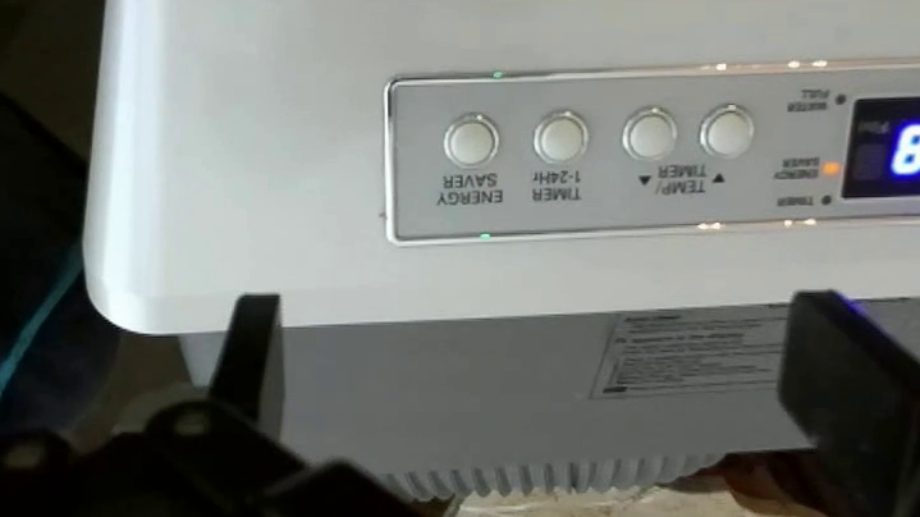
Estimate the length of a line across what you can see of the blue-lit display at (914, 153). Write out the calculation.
Real size ≈ 2.9 cm
Edges: (913, 98), (916, 194)
Apparent size = √((916 - 913)² + (194 - 98)²) = 96 px
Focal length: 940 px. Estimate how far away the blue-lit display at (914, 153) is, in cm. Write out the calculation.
Distance from the camera = focal length × real size / apparent size = 940 × 2.9 / 96 = 28.4 cm
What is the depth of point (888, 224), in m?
0.283
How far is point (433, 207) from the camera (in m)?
0.271
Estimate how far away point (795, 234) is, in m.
0.282
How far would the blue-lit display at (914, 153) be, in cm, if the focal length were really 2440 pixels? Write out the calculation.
Distance from the camera = focal length × real size / apparent size = 2440 × 2.9 / 96 = 73.7 cm
